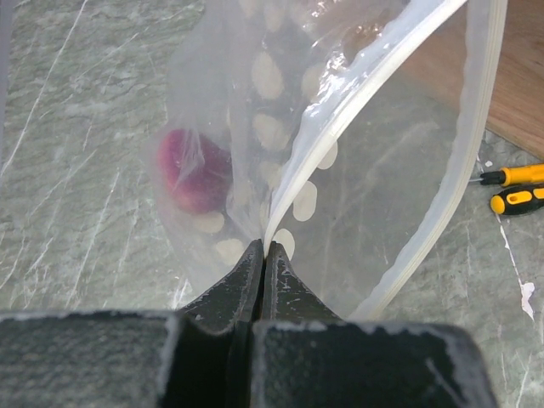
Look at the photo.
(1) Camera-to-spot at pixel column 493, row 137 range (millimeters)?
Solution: 372
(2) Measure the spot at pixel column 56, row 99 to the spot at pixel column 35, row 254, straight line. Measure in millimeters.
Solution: 180
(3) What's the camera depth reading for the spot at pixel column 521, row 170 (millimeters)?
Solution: 342
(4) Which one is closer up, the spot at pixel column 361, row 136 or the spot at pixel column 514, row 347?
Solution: spot at pixel column 514, row 347
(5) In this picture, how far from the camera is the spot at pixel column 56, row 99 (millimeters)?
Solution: 429
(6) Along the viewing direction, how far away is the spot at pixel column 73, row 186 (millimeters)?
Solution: 394
